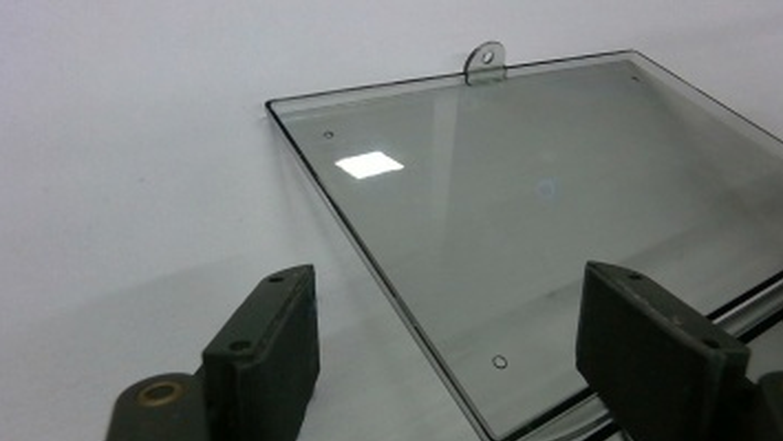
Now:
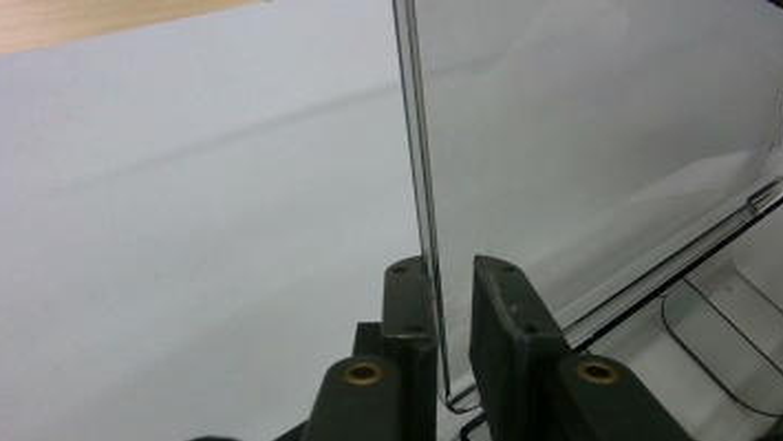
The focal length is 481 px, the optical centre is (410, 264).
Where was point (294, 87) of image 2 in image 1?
out of view
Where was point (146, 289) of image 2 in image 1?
[120, 190]
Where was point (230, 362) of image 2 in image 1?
[215, 307]
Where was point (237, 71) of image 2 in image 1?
out of view
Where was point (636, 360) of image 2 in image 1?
hidden
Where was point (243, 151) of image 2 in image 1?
[272, 39]
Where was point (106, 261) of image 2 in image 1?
[73, 141]
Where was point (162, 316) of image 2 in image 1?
[135, 229]
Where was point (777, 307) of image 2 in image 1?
out of view
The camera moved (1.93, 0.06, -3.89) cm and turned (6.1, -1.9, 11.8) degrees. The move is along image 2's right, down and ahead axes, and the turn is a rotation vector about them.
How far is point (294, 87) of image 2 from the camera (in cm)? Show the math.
In image 1: out of view, so can't triangulate
Depth: about 25.3 cm
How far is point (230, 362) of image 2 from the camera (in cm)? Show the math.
In image 1: (215, 307)
Lens distortion: small
Corrected for the turn = (215, 307) rotated by (-6.1, 1.9, -11.8) degrees = (248, 396)
Disparity in y = 396 - 362 = 34 px
Pixels from centre = 396 - 264 = 132 px
Depth = (focal length * move down - pixels from centre * move ahead) / disparity = (481 * 0.06 - 132 * (-3.89)) / 34 = (28.86 - (-513.48)) / 34 = 542.34 / 34 = 16.0 cm
